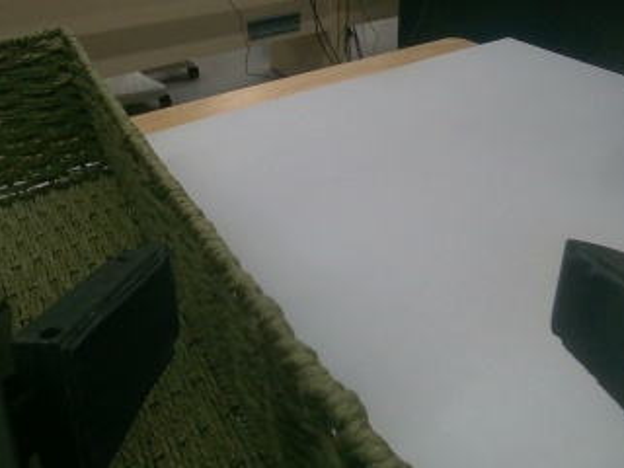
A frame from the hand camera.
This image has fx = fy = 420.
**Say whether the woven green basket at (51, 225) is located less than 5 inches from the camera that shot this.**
no

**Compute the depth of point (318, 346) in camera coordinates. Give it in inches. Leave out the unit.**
9.4

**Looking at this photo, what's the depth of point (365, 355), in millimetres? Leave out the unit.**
233

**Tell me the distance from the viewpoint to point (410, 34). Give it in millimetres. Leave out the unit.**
1499

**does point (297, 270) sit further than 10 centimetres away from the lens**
yes

